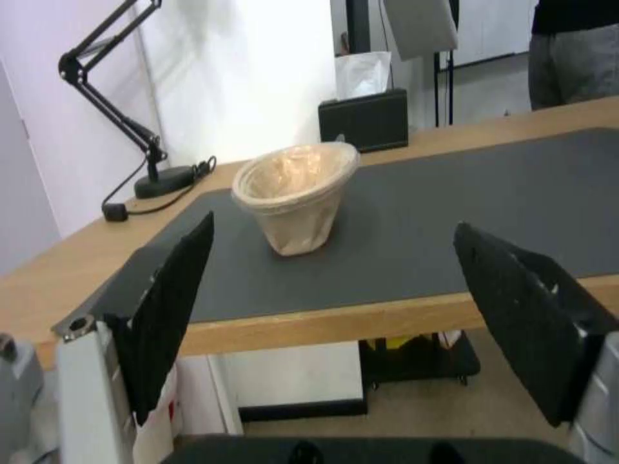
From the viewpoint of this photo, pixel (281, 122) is 88.0 cm away.
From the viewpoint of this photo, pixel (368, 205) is 44.5 cm away.
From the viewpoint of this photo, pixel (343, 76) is 72.5 cm away.
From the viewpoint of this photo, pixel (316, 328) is 28.0 cm away.
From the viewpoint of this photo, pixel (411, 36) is 190.8 cm away.
